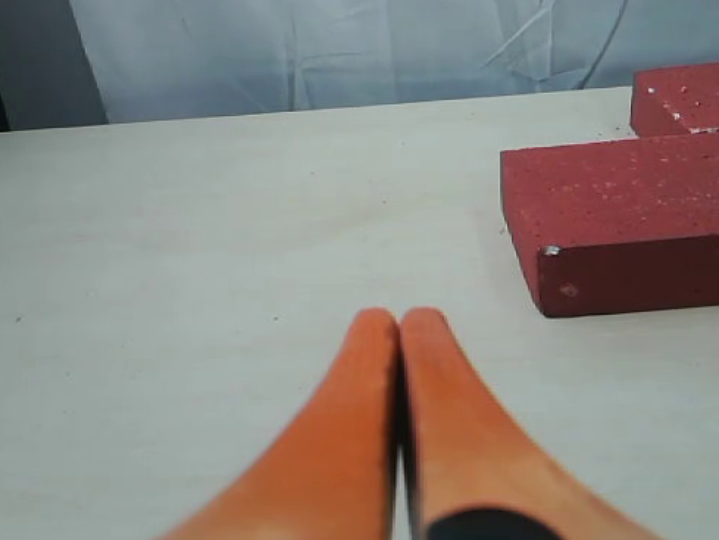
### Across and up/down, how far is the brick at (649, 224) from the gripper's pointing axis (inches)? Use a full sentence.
The in-plane displacement from the gripper axis to the brick at (649, 224) amounts to 5.6 in right and 3.8 in down.

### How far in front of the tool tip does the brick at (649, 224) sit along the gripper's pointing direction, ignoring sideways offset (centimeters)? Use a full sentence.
For the fingertips to be even with the brick at (649, 224), the arm must advance 26.9 cm.

